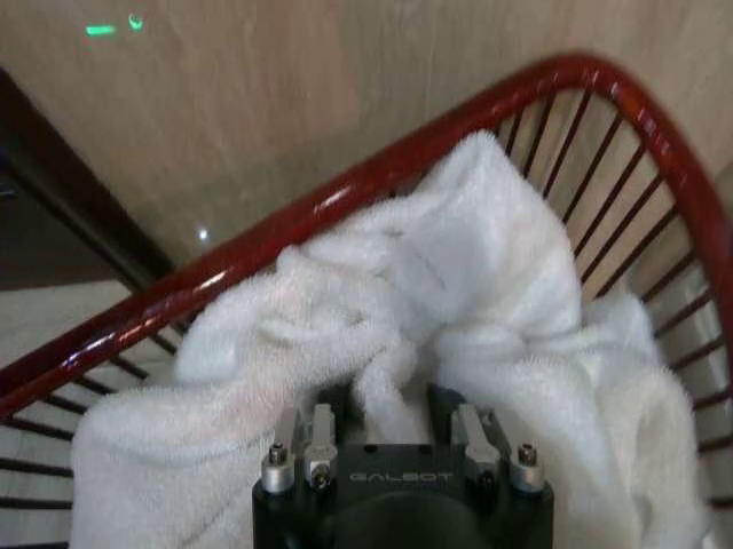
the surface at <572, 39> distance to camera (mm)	248
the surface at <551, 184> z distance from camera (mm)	343
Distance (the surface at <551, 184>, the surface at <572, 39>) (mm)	115
